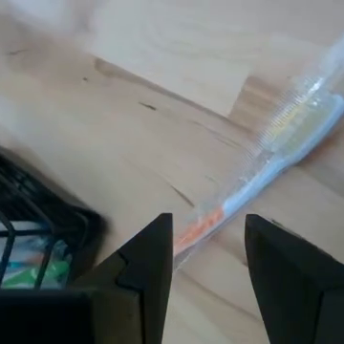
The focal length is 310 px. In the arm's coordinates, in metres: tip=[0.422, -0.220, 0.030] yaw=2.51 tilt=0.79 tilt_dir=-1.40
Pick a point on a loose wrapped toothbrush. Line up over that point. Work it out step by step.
Loose wrapped toothbrush: at (295, 134)
Going straight down, the gripper lands at: (250, 224)
Offset right in the image ≈ 0.022 m
Offset up in the image ≈ 0.037 m
Image right, in the arm's axes = (cos(yaw), sin(yaw)) = (cos(2.51), sin(2.51)) = (-0.807, 0.590)
Image up, in the arm's axes = (-sin(yaw), cos(yaw)) = (-0.590, -0.807)
Move = offset right * image right + offset up * image up = 0.022 * (-0.807, 0.590) + 0.037 * (-0.590, -0.807) = (-0.040, -0.017) m
New position = tip + move = (0.422, -0.220) + (-0.040, -0.017) = (0.382, -0.237) m
Length of the move = sqrt((-0.040)^2 + (-0.017)^2) = 0.043 m
Lined up to begin with (within 0.02 m)? 0.043 >= 0.02, so no
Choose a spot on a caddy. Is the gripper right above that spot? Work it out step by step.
Caddy: at (15, 202)
Going straight down, the gripper lands at: (250, 224)
Offset right in the image ≈ -0.130 m
Offset up in the image ≈ 0.012 m
Image right, in the arm's axes = (cos(yaw), sin(yaw)) = (cos(2.51), sin(2.51)) = (-0.807, 0.590)
Image up, in the arm's axes = (-sin(yaw), cos(yaw)) = (-0.590, -0.807)
Move = offset right * image right + offset up * image up = -0.130 * (-0.807, 0.590) + 0.012 * (-0.590, -0.807) = (0.098, -0.086) m
New position = tip + move = (0.422, -0.220) + (0.098, -0.086) = (0.520, -0.306) m
Length of the move = sqrt(0.098^2 + (-0.086)^2) = 0.130 m
Lined up (within 0.02 m)? 0.130 >= 0.02, so no
